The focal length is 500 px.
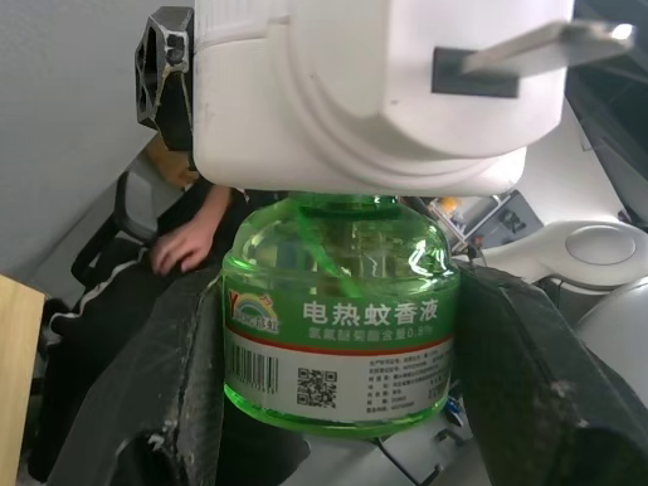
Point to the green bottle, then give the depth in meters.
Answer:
(337, 319), 0.079 meters

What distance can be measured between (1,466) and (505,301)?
0.36 meters

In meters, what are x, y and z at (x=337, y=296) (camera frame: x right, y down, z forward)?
(0.002, 0.008, 0.078)

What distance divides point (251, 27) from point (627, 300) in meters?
0.27

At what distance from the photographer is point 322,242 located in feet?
0.27

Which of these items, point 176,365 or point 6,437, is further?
point 6,437

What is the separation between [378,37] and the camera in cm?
6.3

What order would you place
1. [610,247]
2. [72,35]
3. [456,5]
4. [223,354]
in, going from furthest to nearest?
[72,35] > [610,247] > [223,354] > [456,5]

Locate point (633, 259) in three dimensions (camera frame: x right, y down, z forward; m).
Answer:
(0.175, 0.010, 0.292)

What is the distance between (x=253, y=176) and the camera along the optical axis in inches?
3.26

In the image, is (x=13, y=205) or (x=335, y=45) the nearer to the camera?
(x=335, y=45)

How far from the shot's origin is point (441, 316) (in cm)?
8.5

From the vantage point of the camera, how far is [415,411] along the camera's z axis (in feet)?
0.28

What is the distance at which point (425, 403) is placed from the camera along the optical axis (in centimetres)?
8.5

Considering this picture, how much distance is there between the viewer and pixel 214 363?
81 millimetres

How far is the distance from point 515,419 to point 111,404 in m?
0.05

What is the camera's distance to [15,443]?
13.17 inches

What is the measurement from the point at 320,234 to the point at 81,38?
0.61 metres
